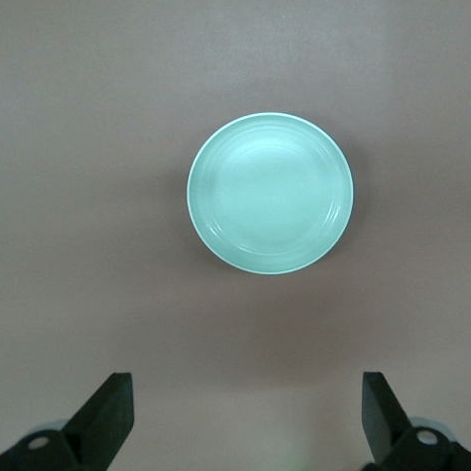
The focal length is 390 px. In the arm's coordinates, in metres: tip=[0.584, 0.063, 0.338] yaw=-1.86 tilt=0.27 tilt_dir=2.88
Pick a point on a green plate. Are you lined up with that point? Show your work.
Green plate: at (271, 184)
Spot straight below the gripper: (262, 186)
Offset right in the image ≈ 0.012 m
Offset up in the image ≈ 0.003 m
Image right, in the arm's axes = (cos(yaw), sin(yaw)) = (cos(-1.86), sin(-1.86)) = (-0.285, -0.958)
Image up, in the arm's axes = (-sin(yaw), cos(yaw)) = (0.958, -0.285)
Move = offset right × image right + offset up × image up = 0.012 × (-0.285, -0.958) + 0.003 × (0.958, -0.285) = (-0.001, -0.012) m
Goal = tip + move = (0.584, 0.063) + (-0.001, -0.012) = (0.583, 0.051) m
Length of the move = √((-0.001)² + (-0.012)²) = 0.012 m
Lined up (within 0.02 m)? 0.012 < 0.02, so yes
